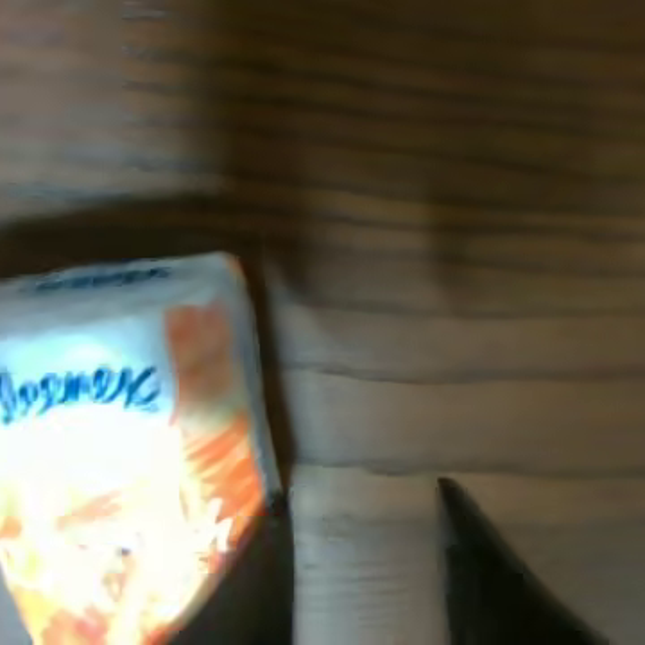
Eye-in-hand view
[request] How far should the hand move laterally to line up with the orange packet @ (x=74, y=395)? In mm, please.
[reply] 42 mm to the left, approximately.
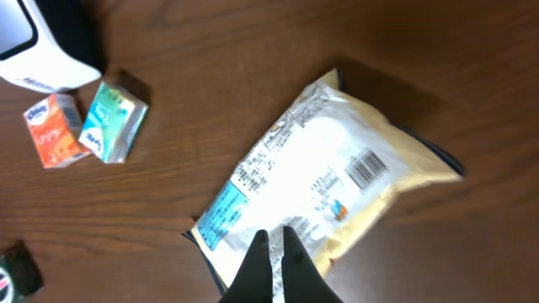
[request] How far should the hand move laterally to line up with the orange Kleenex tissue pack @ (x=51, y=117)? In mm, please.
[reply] 244 mm to the left, approximately.
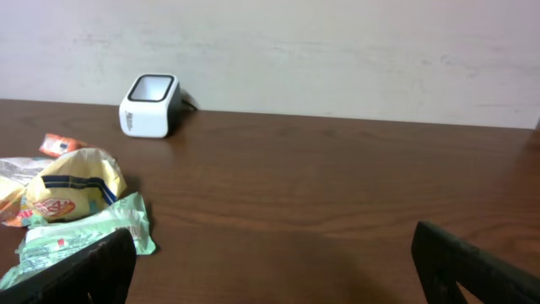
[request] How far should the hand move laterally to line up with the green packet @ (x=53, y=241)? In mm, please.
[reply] 204 mm to the left, approximately.
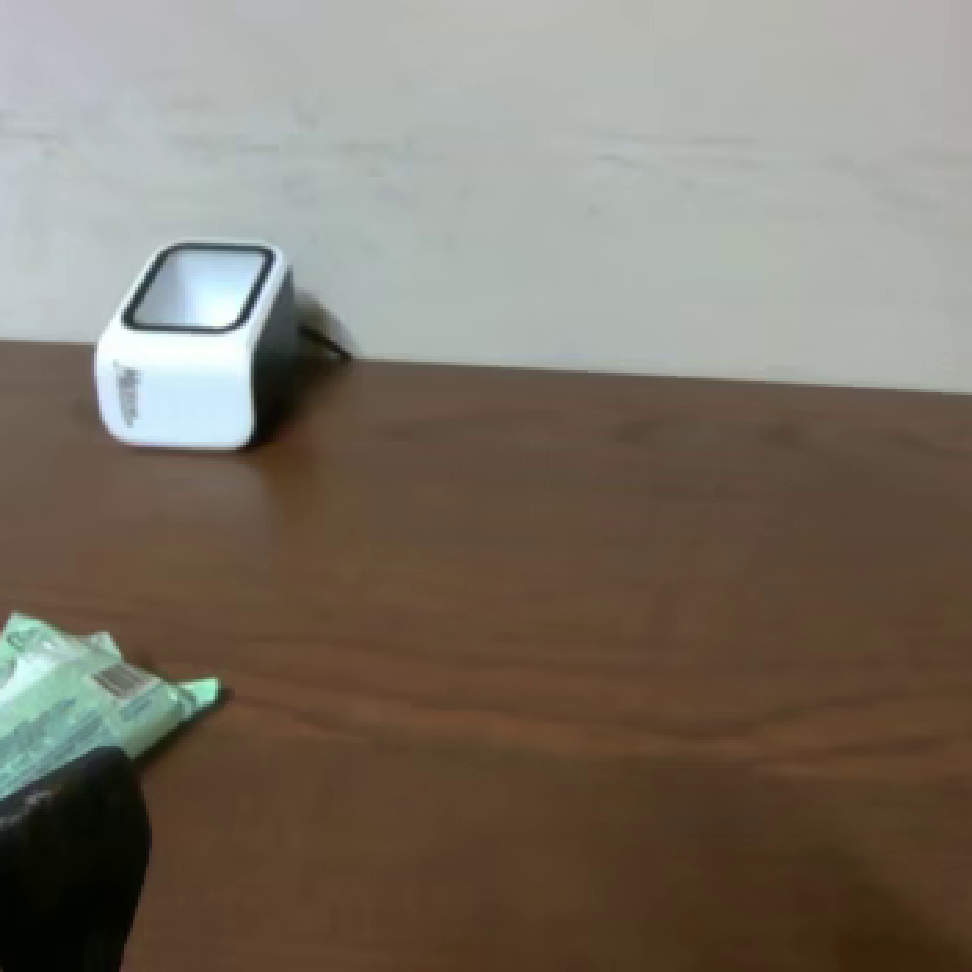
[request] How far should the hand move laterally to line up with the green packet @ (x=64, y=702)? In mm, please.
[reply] 171 mm to the left, approximately.
